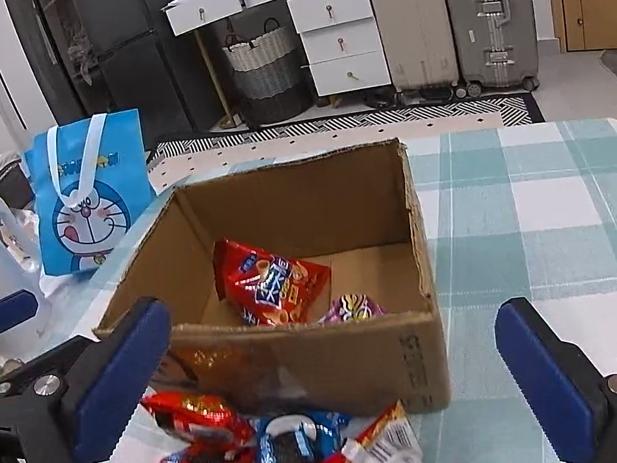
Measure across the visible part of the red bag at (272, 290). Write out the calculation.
Real span ≈ 7.8 cm
Opposite edges: (215, 275), (311, 301)
Span in pixels = √((311 − 215)² + (301 − 275)²) = 99 px
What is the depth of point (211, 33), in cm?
199.4
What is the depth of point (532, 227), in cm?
31.8
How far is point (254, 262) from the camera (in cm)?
28.7
